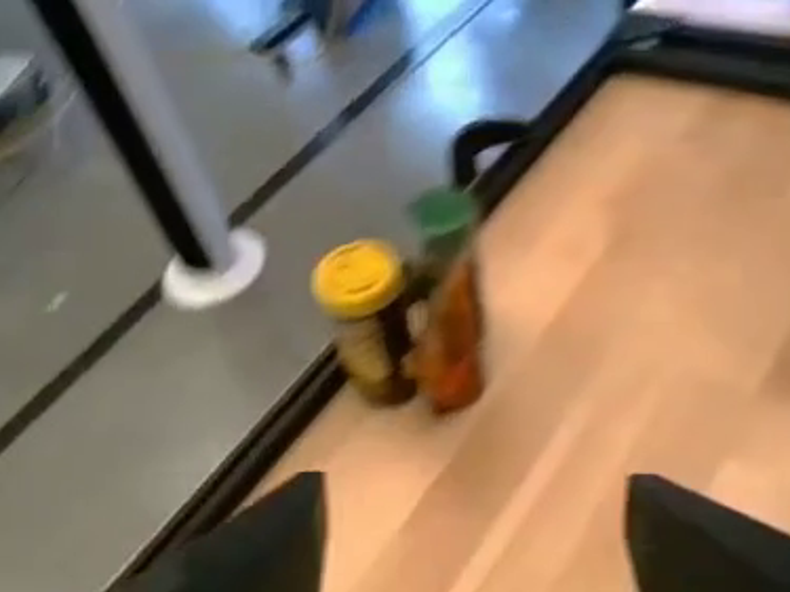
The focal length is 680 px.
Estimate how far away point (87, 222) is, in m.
2.215
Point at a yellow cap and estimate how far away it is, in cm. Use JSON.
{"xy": [361, 277], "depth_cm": 39.2}
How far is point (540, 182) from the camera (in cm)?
58.3
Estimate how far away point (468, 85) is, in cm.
231.6
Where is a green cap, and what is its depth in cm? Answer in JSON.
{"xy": [445, 211], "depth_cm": 41.2}
